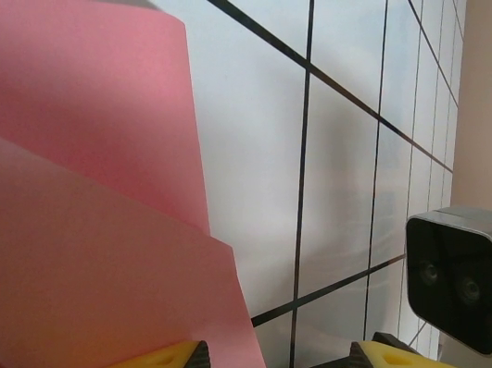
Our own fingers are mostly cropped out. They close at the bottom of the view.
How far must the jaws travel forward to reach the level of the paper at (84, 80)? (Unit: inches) It's 0.4 in.
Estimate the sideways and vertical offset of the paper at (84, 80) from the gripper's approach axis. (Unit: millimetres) To center the paper at (84, 80) on the tool axis, the gripper moves 39 mm to the left and 66 mm up.
